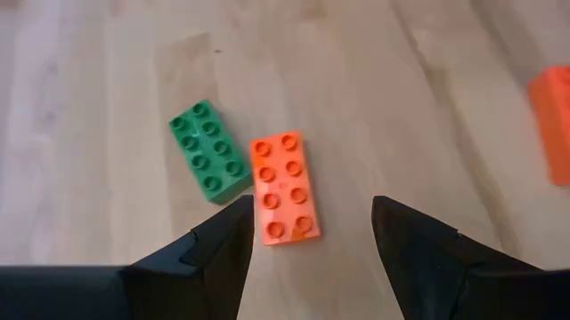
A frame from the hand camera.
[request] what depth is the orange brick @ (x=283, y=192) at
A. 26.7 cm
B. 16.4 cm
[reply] B. 16.4 cm
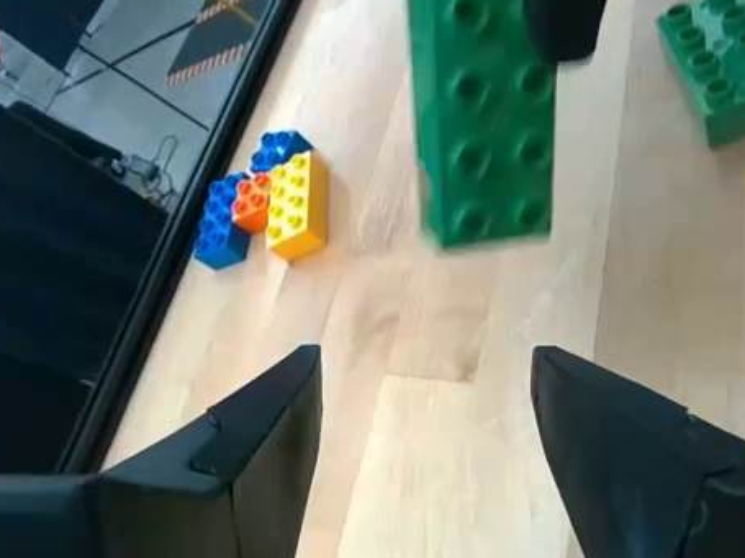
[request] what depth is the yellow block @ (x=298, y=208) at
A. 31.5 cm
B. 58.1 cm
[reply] A. 31.5 cm
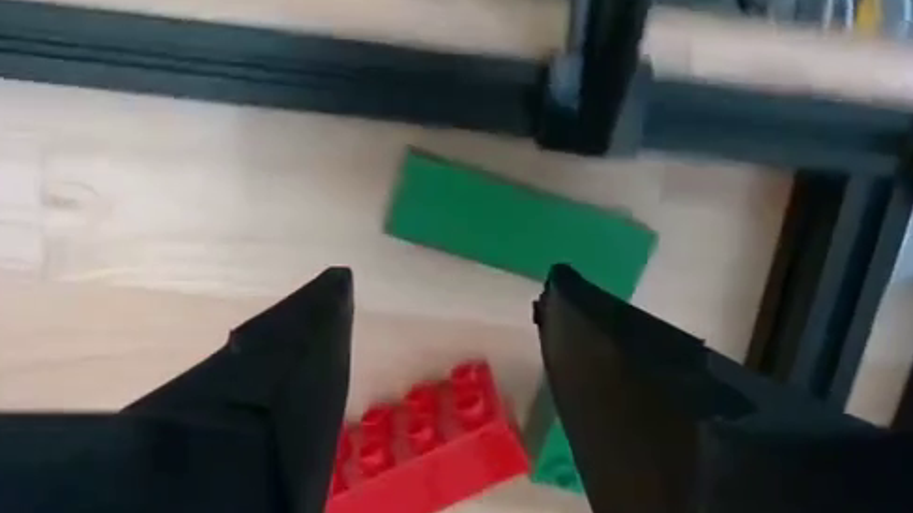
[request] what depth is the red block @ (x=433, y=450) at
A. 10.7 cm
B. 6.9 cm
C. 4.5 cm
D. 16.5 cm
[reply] D. 16.5 cm
